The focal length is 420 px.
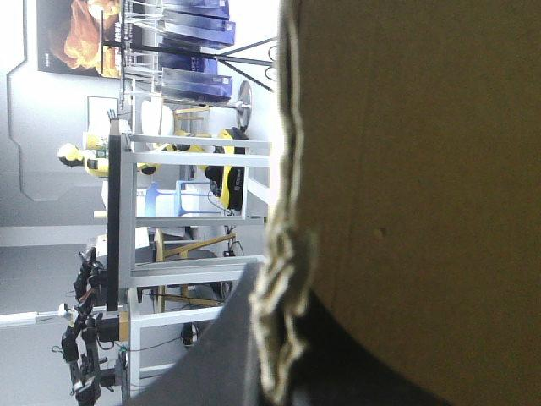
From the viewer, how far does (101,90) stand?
510.6 centimetres

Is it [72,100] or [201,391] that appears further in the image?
[72,100]

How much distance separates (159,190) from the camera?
4752mm

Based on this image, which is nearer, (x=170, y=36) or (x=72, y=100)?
(x=170, y=36)

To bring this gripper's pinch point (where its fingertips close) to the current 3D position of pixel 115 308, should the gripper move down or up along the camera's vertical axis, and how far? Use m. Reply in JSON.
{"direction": "down", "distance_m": 0.520}

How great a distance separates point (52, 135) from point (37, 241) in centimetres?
129.4

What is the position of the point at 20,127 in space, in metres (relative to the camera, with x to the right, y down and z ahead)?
(-2.888, -0.646, 4.952)

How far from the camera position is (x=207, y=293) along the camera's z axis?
3967mm

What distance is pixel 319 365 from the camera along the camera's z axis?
6.8 centimetres

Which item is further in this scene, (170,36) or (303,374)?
(170,36)

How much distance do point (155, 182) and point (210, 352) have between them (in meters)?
4.93

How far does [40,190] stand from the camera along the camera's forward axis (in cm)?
515.2

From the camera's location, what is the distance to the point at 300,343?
0.08 m

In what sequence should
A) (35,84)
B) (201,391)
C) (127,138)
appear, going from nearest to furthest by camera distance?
(201,391), (127,138), (35,84)

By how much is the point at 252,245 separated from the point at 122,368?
5.032 feet

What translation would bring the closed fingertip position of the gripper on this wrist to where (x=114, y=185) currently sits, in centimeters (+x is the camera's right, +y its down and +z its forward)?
(-64.0, -1.8, 163.7)

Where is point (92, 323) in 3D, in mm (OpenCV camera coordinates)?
(-802, 650, 1939)

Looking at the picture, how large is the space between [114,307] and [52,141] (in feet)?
12.81

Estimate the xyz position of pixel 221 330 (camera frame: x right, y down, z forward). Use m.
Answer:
(-0.009, 0.029, 0.081)

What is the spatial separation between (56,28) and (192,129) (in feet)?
6.24

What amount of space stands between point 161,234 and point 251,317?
371.1 centimetres

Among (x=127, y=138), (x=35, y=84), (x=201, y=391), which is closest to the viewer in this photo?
(x=201, y=391)

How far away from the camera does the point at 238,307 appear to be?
0.09 meters

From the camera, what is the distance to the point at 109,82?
5114mm

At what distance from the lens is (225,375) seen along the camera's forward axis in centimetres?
6.6

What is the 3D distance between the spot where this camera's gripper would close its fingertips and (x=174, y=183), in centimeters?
498.5

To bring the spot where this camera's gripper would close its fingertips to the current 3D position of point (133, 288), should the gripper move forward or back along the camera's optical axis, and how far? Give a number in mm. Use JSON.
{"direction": "forward", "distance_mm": 1830}
